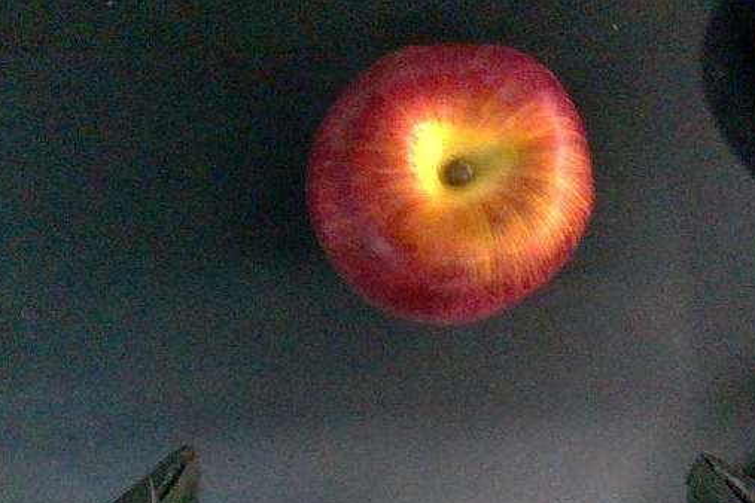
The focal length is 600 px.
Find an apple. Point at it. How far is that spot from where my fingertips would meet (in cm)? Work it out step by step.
Where the fingertips would meet: pixel (441, 472), depth ≈ 10.0 cm
Apple: pixel (448, 186), depth ≈ 14.7 cm
Forward = object depth - fingertip depth = 14.7 - 10.0 = 4.7 cm
Right of the fingertips ≈ 0.6 cm
Down from the fingertips ≈ -6.0 cm
Distance = √(forward² + right² + down²) = √(4.7² + 0.6² + (-6.0)²) = 7.6 cm
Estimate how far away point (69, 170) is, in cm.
21.0
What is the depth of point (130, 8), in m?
0.21
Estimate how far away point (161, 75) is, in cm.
21.1
